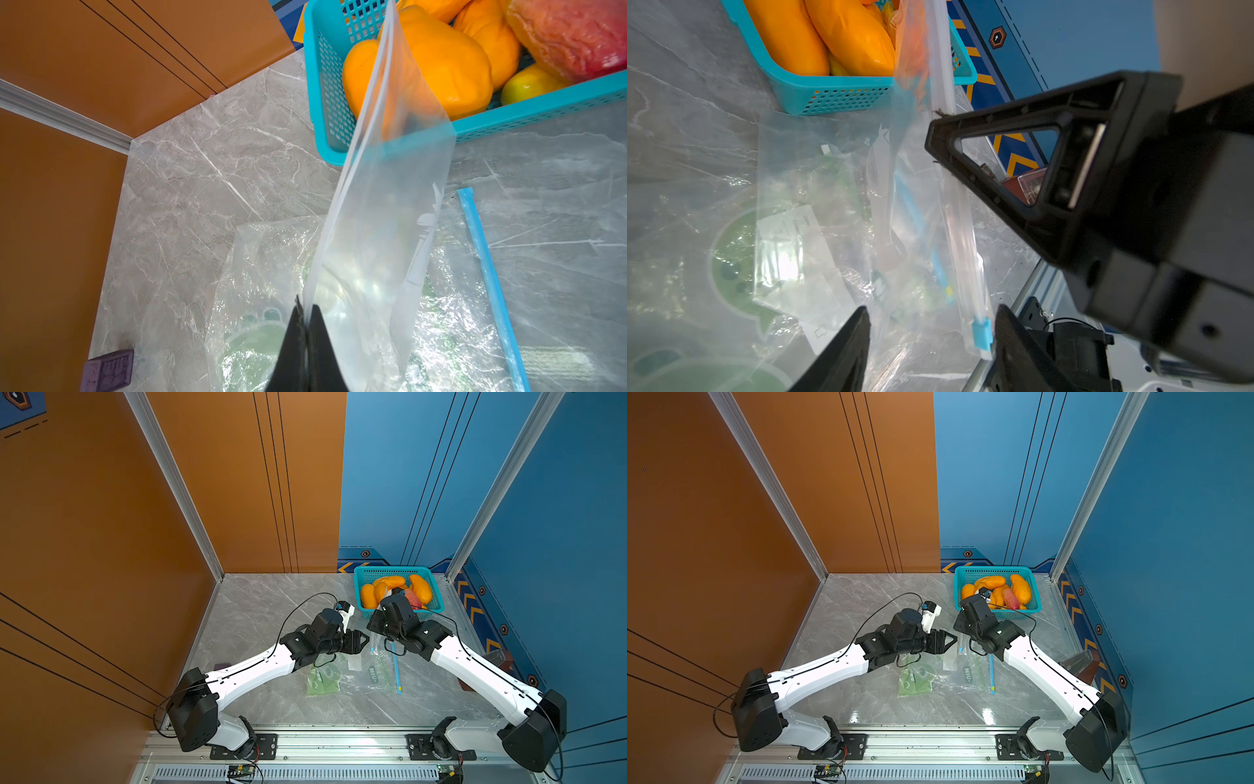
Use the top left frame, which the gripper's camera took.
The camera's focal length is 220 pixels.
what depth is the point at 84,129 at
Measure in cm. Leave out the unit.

61.2

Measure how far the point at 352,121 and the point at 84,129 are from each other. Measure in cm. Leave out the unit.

74.7

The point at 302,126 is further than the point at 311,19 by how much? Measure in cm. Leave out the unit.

9.3

